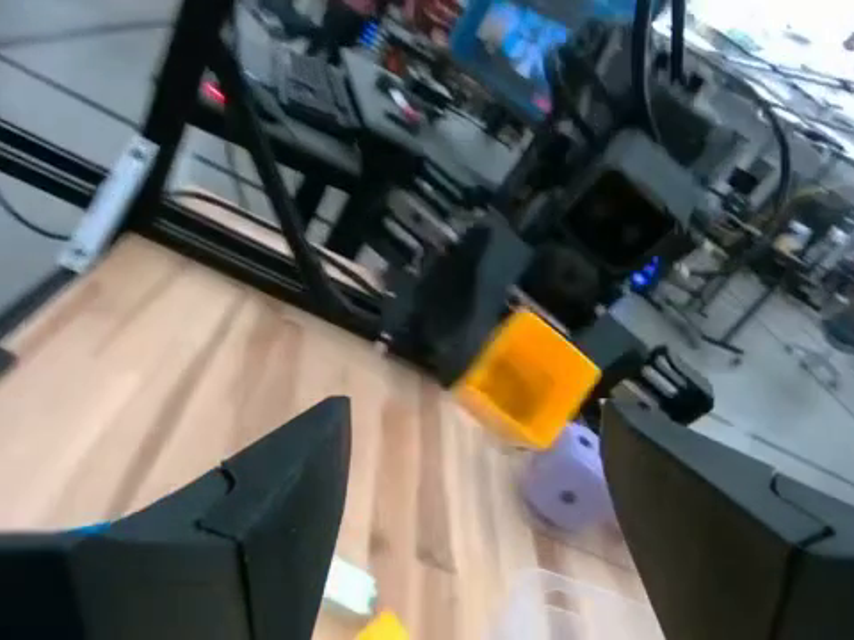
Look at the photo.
Taken left-right from the claw, the yellow block near <527, 381> is located 2.2 cm to the right.
In camera coordinates, the yellow block near <527, 381> has a depth of 18.0 cm.
